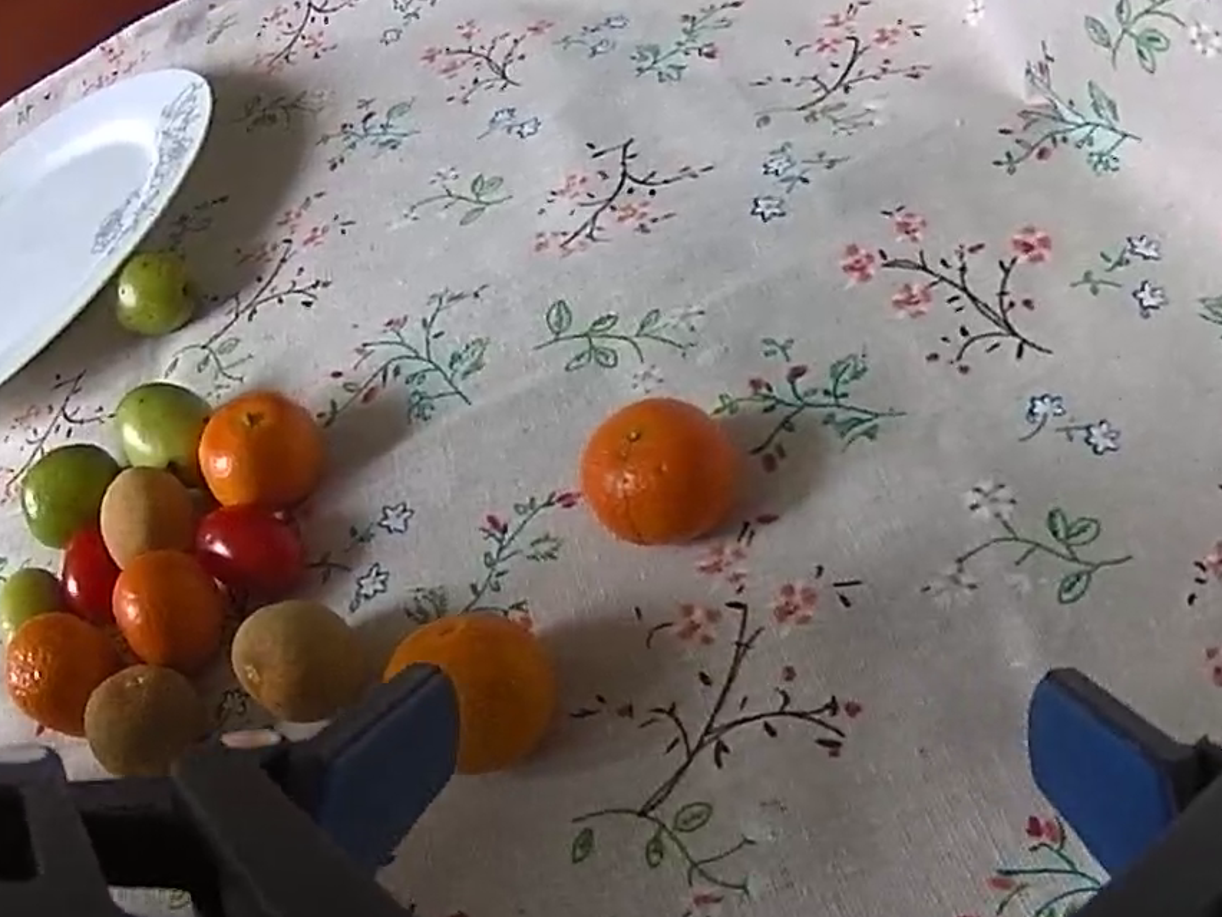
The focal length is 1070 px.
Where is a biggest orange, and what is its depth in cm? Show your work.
Pixel: (656, 467)
Edge pixels: (580, 470), (736, 470)
Apparent size = 736 − 580 = 156 px
True size ≈ 3.4 cm
Distance = focal length × true size / apparent size = 1070 × 3.4 / 156 = 23.3 cm
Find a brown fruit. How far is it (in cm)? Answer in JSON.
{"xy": [297, 660], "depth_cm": 20.9}
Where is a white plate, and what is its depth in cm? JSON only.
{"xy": [19, 253], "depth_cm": 37.2}
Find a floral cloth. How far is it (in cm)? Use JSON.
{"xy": [1133, 312], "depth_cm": 25.6}
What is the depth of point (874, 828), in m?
0.189
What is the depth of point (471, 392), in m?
0.281
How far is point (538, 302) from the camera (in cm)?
29.1
